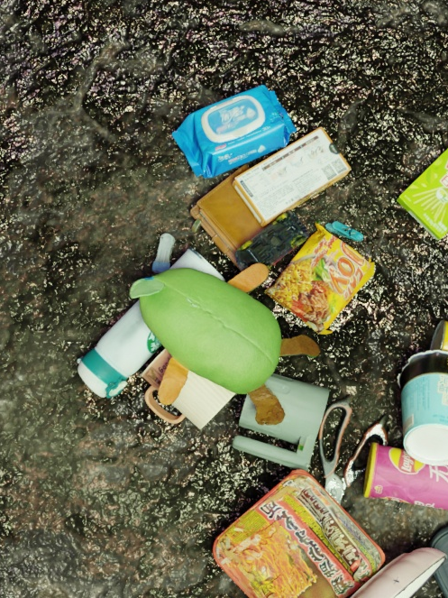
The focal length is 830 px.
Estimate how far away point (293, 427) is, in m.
1.040
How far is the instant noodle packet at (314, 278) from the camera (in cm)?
114.0
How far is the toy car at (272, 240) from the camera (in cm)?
111.5
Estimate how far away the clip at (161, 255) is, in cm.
114.0
